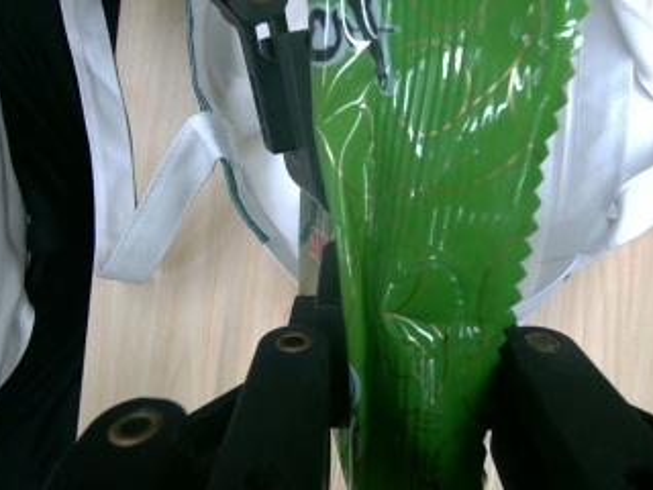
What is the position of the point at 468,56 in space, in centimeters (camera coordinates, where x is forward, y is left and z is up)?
(6.1, -2.0, 2.7)

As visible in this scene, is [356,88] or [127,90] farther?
[127,90]

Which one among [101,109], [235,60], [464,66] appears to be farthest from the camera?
[101,109]

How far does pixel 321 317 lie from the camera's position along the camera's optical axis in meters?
0.086

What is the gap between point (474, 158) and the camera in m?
0.064

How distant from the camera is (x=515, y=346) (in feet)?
0.234

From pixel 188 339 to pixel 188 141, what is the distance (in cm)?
14.6

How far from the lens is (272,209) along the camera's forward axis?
0.252 m

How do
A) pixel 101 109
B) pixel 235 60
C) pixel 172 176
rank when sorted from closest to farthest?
pixel 172 176 < pixel 235 60 < pixel 101 109

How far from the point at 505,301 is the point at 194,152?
17.8 cm

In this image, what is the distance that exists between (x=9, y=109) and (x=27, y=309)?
145 millimetres

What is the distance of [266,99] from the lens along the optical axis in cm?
15.2

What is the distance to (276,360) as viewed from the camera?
0.229 feet

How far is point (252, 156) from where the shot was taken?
257 millimetres

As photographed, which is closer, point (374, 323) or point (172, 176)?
point (374, 323)

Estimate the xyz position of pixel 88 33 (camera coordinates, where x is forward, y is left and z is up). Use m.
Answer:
(0.286, 0.149, 0.133)

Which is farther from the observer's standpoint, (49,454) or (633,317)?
(49,454)

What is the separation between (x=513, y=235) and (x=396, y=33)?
0.034 metres

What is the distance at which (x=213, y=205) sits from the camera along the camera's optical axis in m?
0.297

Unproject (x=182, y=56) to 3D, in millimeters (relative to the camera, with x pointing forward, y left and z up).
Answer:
(291, 92, 122)

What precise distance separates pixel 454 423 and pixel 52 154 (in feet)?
1.179

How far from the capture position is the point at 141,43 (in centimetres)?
29.0

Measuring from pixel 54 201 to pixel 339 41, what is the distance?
32.8 cm
